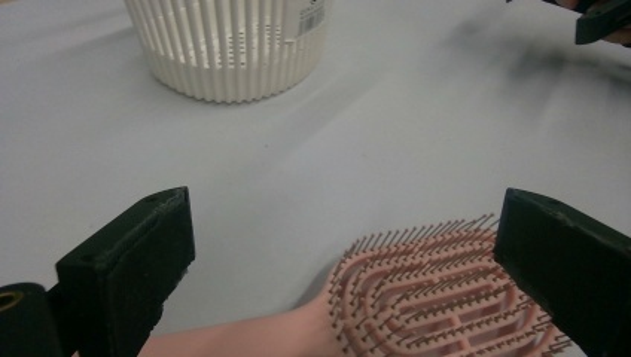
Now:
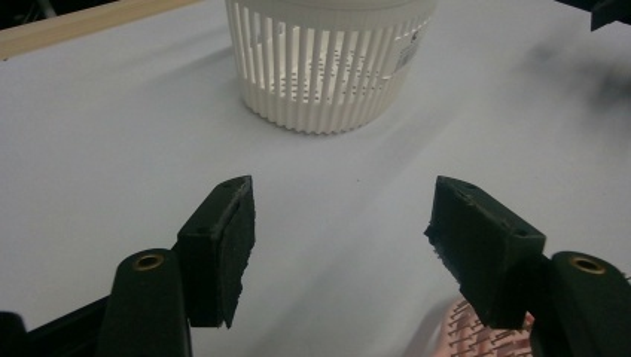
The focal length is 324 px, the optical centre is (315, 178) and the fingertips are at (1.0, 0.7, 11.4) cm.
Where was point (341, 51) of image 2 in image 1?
[245, 18]
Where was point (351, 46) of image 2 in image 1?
[254, 13]
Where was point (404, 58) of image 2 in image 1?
[307, 21]
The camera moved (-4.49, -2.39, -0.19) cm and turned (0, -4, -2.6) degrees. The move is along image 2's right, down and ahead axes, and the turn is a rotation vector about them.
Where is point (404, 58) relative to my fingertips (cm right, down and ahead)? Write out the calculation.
Match in image 1: (307, 21)
Lens distortion: small
Corrected for the turn = (307, 21) rotated by (0, 4, 2.6) degrees = (337, 21)
Disparity in x = 337 - 404 = -67 px
Pixels from centre = 337 - 315 = 22 px
Depth = (focal length × move right - pixels from centre × move ahead) / disparity = (324 × (-4.49) - 22 × (-0.19)) / (-67) = (-1454.76 - (-4.18)) / (-67) = -1450.58 / (-67) = 21.7 cm
Right of the camera = (x - centre x) × depth / focal length = (404 - 315) × 21.7 / 324 = 6.0 cm
Down from the camera = (y - centre y) × depth / focal length = (58 - 178) × 21.7 / 324 = -8.0 cm
Offset = (right, down, depth) - fingertips = (6.0, -8.0, 21.7) - (1.0, 0.7, 11.4) = (5.0, -8.7, 10.3) cm
Would closing now pinch that exact spot? no
